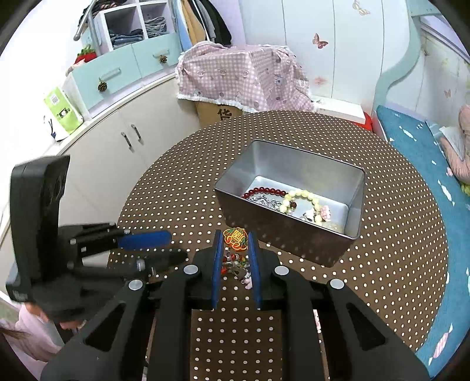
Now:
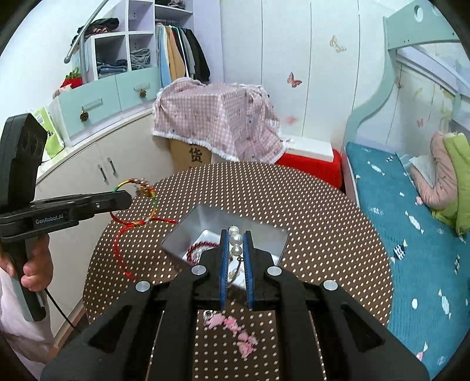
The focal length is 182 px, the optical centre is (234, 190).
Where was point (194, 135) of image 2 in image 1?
[222, 95]
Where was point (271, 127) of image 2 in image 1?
[300, 87]
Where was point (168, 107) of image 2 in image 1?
[192, 70]
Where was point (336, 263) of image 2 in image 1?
[399, 214]
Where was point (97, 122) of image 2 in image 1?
[117, 92]
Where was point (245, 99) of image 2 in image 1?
[272, 59]
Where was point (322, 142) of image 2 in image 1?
[352, 104]
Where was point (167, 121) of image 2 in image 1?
[192, 84]
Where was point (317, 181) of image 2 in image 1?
[364, 131]
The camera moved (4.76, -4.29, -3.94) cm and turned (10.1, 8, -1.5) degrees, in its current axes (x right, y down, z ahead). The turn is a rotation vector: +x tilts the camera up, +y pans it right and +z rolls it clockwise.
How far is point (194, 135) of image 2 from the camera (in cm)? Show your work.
Same point in image 1: (222, 95)
Lens distortion: too large to triangulate
Depth by eye ≈ 104.4 cm
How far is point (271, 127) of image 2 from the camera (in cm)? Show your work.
Same point in image 1: (300, 87)
Lens distortion: too large to triangulate
Depth by eye ≈ 128.0 cm
